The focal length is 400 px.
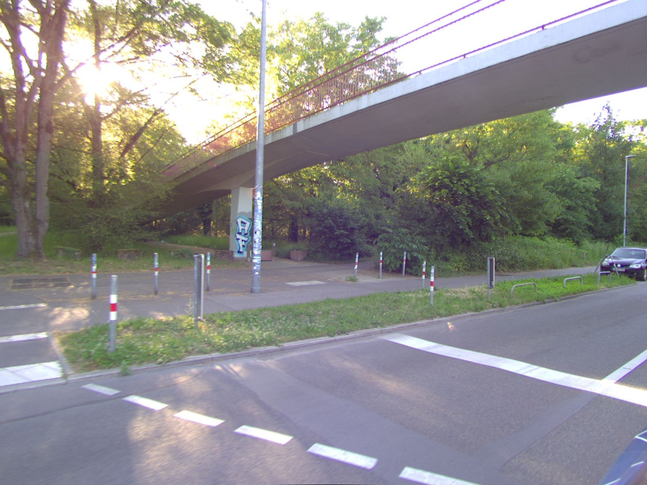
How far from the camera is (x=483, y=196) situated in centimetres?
1698

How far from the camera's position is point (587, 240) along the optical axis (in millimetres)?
29436

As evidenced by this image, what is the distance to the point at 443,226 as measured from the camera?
1644 centimetres

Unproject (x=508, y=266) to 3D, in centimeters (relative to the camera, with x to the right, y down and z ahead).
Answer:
(916, 109, 1911)

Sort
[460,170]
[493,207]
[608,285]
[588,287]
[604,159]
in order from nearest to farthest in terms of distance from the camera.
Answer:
1. [588,287]
2. [608,285]
3. [493,207]
4. [460,170]
5. [604,159]

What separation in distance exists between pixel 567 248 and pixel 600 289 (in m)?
13.4

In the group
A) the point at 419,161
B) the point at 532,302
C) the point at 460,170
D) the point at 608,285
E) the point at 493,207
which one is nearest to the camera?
the point at 532,302

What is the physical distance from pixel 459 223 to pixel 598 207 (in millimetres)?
23603

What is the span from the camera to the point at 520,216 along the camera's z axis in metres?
17.9

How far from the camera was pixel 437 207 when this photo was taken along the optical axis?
17.6 meters

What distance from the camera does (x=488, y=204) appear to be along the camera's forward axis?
1788 cm

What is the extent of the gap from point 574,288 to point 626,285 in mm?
4550

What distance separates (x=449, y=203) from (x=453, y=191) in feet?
4.24

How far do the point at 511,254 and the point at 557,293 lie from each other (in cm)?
798

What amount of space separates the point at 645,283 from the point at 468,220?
23.3 ft

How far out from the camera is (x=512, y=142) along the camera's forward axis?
1909 centimetres

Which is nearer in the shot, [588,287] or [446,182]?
[588,287]

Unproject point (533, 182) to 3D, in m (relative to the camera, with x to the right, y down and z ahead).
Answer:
(9.63, -2.56, 17.69)

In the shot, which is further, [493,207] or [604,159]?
[604,159]

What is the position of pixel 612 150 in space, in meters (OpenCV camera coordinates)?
(28.82, -8.62, 38.43)

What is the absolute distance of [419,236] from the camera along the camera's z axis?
1568 centimetres

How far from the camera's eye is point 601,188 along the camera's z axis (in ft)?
109

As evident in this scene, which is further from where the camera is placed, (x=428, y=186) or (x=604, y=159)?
(x=604, y=159)
